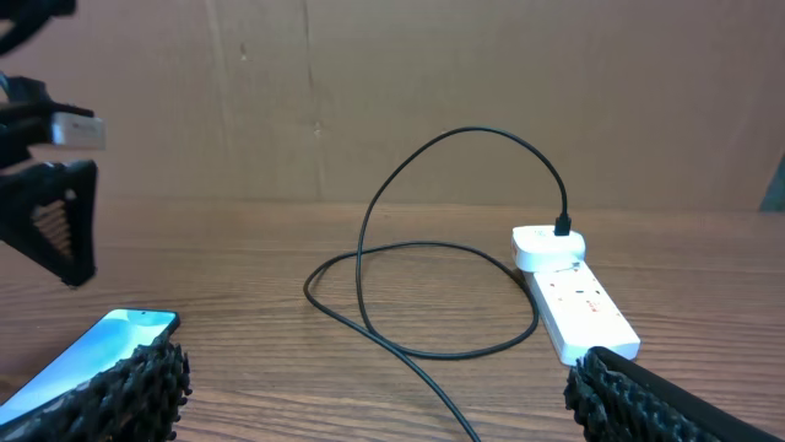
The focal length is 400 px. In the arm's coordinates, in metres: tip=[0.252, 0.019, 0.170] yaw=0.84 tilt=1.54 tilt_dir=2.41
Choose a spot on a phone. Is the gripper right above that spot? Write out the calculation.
Phone: pixel (129, 327)
Spot straight below the gripper: below the image
Offset right in the image: about -0.247 m
Offset up in the image: about 0.212 m
Image right, in the arm's axes = (cos(yaw), sin(yaw)) = (cos(0.84), sin(0.84)) = (0.667, 0.745)
Image up, in the arm's axes = (-sin(yaw), cos(yaw)) = (-0.745, 0.667)
Move = offset right * image right + offset up * image up = -0.247 * (0.667, 0.745) + 0.212 * (-0.745, 0.667) = (-0.323, -0.043) m
New position = tip + move = (0.252, 0.019) + (-0.323, -0.043) = (-0.071, -0.024) m
Length of the move = sqrt((-0.323)^2 + (-0.043)^2) = 0.326 m
Lined up (within 0.02 m)? 0.326 >= 0.02, so no
